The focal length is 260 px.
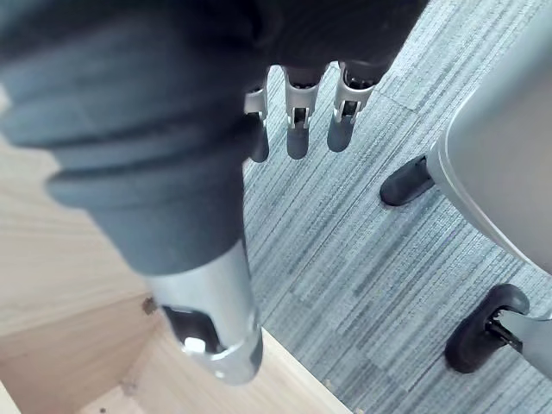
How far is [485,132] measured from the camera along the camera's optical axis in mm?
165

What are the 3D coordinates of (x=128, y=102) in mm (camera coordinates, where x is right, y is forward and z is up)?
(-21, 39, 17)

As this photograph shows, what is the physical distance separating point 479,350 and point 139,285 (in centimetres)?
64.1

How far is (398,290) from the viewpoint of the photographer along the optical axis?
1.807ft

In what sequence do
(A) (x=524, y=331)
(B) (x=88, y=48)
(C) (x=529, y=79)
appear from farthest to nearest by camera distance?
(A) (x=524, y=331)
(C) (x=529, y=79)
(B) (x=88, y=48)

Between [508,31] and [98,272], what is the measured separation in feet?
2.82

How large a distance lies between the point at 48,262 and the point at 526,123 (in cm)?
46.2

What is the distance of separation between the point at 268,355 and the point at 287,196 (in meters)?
0.36

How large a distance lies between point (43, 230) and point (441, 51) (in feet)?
2.46

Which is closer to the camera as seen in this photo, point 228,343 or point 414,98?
point 228,343

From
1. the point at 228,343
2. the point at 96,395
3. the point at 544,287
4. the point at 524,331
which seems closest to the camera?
the point at 228,343

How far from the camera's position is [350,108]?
0.14m

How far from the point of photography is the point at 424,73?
21.56 inches

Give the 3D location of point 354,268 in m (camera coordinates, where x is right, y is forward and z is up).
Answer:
(0.191, 0.581, -0.116)

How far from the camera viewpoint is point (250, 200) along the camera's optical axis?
2.200ft

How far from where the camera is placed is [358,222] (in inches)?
22.93

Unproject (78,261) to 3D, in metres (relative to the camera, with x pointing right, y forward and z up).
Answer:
(-0.256, 0.354, -0.061)

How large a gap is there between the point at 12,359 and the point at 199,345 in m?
0.43

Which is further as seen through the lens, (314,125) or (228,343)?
(314,125)

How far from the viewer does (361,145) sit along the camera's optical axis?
58.6cm

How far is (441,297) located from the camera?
0.53m

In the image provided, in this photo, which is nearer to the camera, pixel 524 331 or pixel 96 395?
pixel 524 331

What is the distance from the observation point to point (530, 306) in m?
0.48
